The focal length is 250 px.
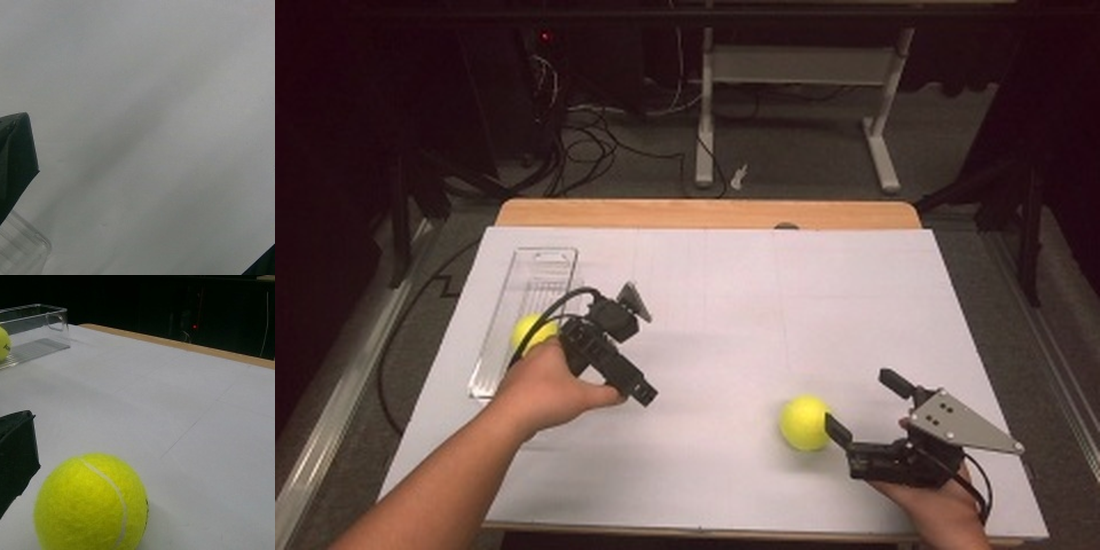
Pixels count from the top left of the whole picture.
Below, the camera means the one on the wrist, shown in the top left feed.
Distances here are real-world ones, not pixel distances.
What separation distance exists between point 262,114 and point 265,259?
0.12 metres

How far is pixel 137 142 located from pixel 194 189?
0.06 m

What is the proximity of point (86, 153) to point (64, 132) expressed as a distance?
0.02 metres

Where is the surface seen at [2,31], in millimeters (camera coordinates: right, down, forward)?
(-85, -67, 159)

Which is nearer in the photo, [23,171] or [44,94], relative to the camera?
[23,171]

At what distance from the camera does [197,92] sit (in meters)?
0.18

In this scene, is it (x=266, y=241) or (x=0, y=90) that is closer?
(x=0, y=90)

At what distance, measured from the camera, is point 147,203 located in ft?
0.61

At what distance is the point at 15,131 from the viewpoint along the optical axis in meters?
0.07

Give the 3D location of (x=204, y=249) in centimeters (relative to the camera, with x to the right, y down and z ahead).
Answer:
(5.4, 8.9, 19.6)

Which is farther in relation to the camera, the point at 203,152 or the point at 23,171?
the point at 203,152

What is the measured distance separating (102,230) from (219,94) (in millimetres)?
132

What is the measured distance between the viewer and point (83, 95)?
6.66 inches

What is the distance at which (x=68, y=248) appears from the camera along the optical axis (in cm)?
18.3

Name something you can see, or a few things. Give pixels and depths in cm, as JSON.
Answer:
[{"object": "tray", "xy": [22, 250], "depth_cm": 18.0}]

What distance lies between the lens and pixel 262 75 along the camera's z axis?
0.18 meters

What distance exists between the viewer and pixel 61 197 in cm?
17.7

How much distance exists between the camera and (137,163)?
180 millimetres
